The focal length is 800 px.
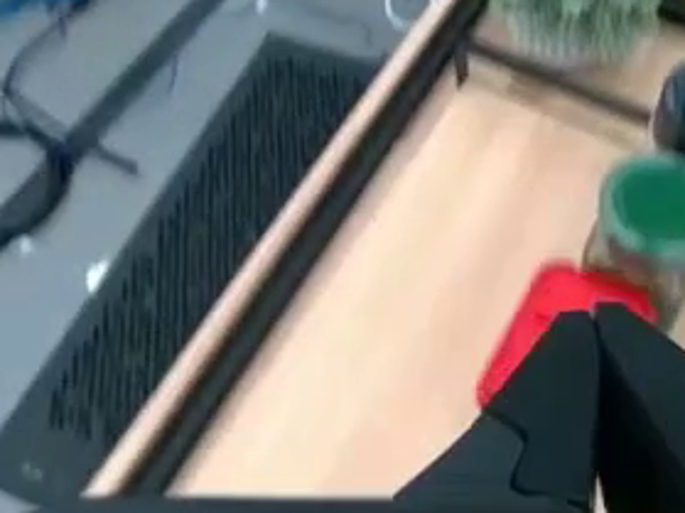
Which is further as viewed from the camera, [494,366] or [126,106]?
[126,106]

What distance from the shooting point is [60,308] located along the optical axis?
1566mm

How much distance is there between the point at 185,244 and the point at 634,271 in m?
0.703

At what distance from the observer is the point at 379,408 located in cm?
36.0

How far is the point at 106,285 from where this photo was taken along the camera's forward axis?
0.912m

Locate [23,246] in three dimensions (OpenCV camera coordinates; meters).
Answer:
(-0.578, -0.022, 1.638)

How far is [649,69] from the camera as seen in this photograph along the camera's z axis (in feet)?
1.933

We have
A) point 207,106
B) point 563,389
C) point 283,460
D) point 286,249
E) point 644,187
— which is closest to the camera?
point 563,389

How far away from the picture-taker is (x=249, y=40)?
178.7 centimetres

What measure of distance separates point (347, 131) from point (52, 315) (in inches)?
43.33

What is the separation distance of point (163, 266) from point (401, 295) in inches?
22.50

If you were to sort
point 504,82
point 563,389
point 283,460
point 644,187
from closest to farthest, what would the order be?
point 563,389, point 644,187, point 283,460, point 504,82

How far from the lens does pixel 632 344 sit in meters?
0.087

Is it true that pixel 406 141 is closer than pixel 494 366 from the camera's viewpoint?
No

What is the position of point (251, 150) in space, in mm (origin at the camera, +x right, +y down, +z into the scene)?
(-100, -124, 962)

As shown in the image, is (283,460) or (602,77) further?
(602,77)

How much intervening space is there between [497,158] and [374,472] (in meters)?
0.167

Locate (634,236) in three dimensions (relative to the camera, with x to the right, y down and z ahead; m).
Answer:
(0.100, -0.006, 0.260)

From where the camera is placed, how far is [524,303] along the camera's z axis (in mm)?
284

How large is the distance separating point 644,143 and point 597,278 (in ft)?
0.462

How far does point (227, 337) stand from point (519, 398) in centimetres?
46.9

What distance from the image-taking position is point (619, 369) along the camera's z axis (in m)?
0.080

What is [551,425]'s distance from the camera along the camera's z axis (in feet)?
0.229
